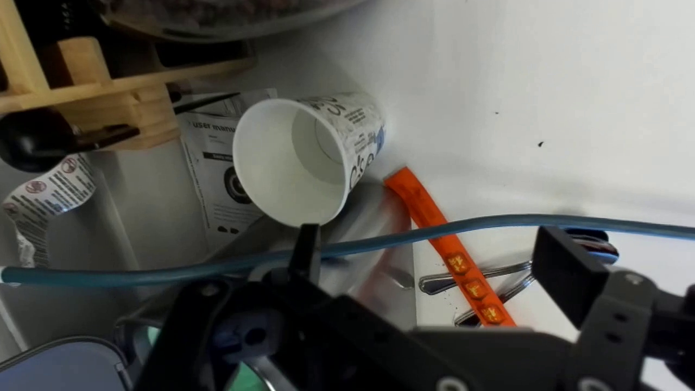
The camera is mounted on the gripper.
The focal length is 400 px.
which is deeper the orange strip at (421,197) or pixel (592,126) The orange strip at (421,197) is further.
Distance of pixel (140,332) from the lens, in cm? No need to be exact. Roughly 23 centimetres.
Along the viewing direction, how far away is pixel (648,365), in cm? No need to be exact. 33 centimetres.
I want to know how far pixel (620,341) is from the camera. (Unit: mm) 83 millimetres.
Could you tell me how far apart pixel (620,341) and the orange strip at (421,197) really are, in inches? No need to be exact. approx 10 inches
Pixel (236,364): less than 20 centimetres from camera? Yes.
